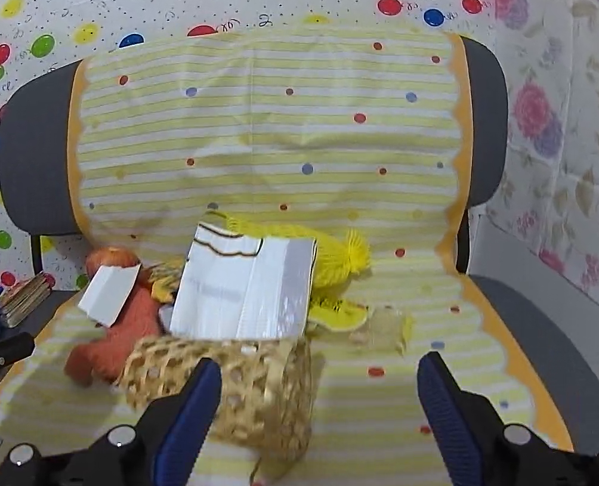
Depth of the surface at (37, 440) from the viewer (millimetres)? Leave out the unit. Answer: 238
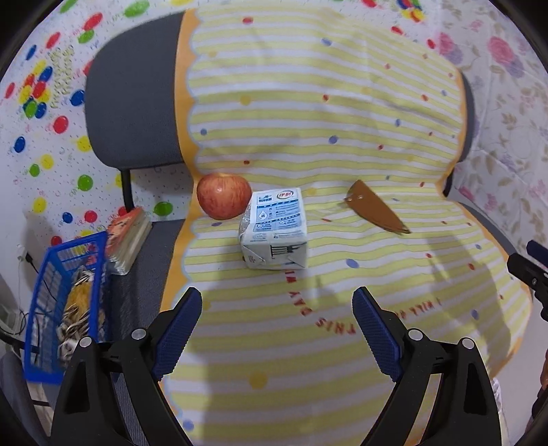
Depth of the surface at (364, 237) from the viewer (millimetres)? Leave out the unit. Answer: 264
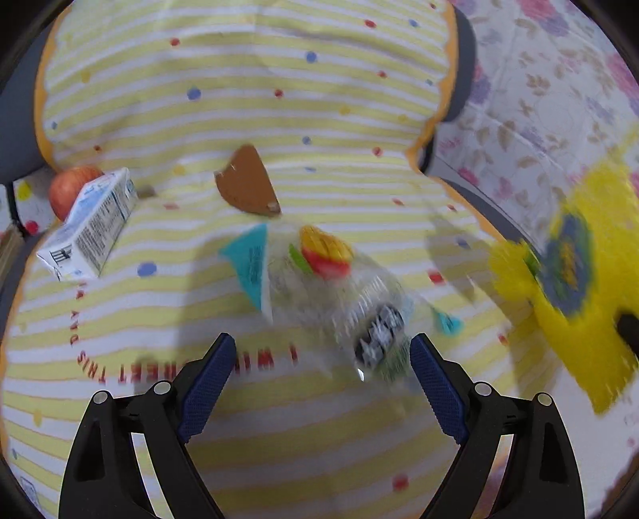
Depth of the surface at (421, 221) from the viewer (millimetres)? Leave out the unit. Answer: 250
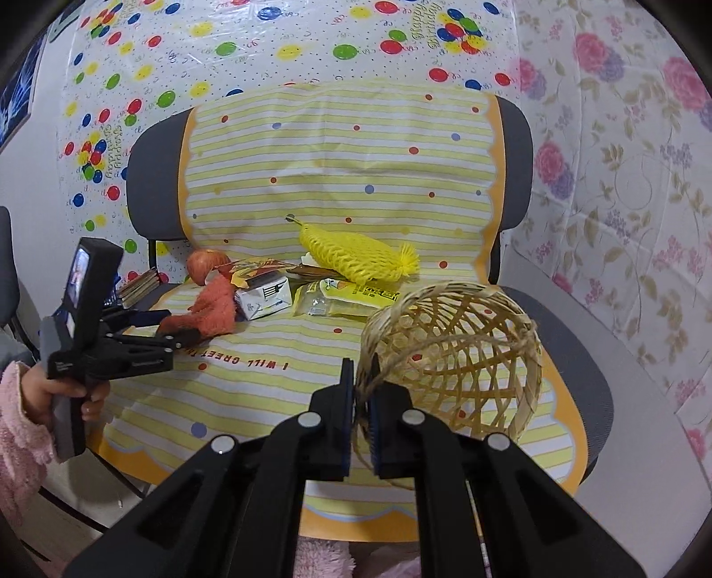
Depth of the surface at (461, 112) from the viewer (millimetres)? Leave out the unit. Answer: 357
